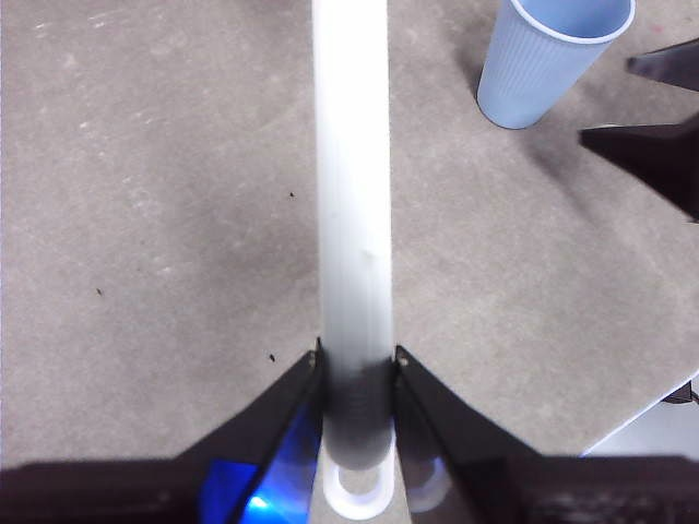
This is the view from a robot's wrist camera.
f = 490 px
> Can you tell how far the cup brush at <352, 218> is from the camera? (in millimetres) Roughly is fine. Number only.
113
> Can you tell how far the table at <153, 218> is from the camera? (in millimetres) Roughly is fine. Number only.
354
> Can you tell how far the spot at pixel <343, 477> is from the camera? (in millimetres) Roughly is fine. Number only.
126
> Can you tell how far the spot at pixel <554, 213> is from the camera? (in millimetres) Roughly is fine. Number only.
378
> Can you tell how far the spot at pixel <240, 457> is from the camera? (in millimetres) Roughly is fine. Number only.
78
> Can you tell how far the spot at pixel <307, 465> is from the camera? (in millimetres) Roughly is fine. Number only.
111
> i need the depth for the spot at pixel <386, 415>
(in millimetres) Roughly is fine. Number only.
121
